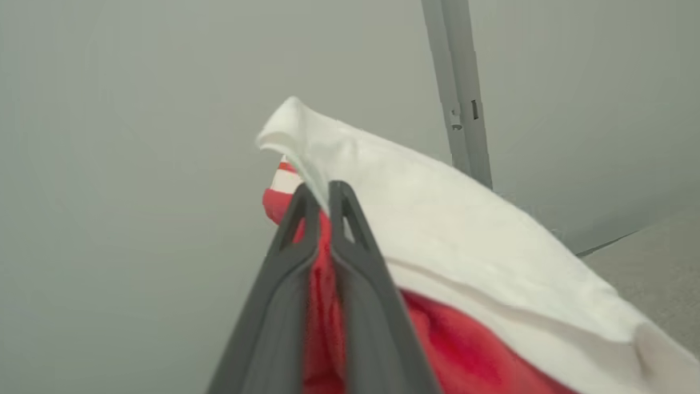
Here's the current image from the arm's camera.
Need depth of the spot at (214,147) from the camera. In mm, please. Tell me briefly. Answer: Close to 514 mm.
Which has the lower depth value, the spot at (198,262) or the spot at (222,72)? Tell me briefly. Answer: The spot at (222,72) sits closer.
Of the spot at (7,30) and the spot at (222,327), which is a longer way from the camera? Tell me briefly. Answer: The spot at (222,327) is farther.
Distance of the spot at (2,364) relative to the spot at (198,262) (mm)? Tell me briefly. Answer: About 330 mm.
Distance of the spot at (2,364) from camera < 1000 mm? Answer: yes
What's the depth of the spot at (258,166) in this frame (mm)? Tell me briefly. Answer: That's 545 mm.
